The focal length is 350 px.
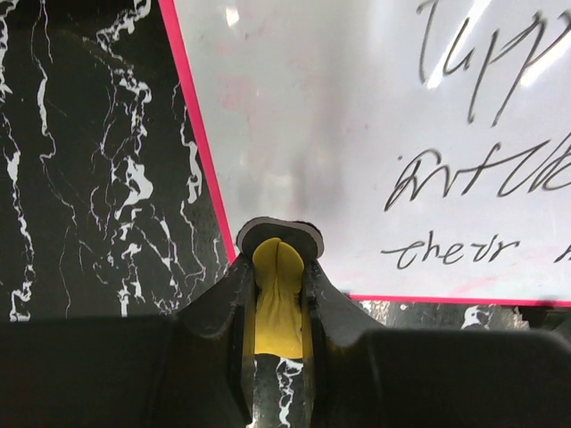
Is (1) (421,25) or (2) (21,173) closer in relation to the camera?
(1) (421,25)

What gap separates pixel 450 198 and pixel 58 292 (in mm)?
359

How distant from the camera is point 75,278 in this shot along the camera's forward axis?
33.4 centimetres

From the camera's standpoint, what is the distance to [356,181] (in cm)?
19.0

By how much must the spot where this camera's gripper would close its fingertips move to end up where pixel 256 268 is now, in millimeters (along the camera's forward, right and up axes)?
(-20, -9, 0)

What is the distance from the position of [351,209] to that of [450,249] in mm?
72

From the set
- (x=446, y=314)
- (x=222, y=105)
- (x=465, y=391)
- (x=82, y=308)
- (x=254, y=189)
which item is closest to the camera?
(x=465, y=391)

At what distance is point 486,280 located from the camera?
0.782 ft

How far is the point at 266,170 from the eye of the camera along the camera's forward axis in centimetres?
19.2

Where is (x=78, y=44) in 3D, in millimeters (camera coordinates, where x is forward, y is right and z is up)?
(294, -178, 148)

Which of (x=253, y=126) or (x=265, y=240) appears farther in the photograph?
(x=253, y=126)

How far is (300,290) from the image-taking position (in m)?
0.126

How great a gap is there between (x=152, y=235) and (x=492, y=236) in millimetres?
269

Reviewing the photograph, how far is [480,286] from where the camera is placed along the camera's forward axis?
0.800 ft

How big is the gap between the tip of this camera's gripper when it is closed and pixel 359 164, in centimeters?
7.0

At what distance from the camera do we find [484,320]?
0.283 m

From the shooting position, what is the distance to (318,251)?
13.0cm

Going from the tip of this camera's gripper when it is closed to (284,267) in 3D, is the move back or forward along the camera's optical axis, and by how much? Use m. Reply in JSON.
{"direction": "back", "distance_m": 0.025}

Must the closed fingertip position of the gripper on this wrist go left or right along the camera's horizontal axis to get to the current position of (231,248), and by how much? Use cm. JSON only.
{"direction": "left", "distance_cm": 3.6}

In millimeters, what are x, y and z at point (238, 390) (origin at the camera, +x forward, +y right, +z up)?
(86, -12, -43)

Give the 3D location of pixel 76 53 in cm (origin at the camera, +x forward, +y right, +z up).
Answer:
(29.5, -18.1, 14.0)

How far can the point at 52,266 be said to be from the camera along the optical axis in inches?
13.19

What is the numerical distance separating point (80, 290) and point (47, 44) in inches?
8.83

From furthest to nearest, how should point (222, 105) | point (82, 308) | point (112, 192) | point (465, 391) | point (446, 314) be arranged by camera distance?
1. point (82, 308)
2. point (112, 192)
3. point (446, 314)
4. point (222, 105)
5. point (465, 391)

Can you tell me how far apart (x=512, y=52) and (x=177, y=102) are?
0.789 feet

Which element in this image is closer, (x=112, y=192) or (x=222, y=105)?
(x=222, y=105)

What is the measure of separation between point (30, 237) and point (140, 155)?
0.143 meters
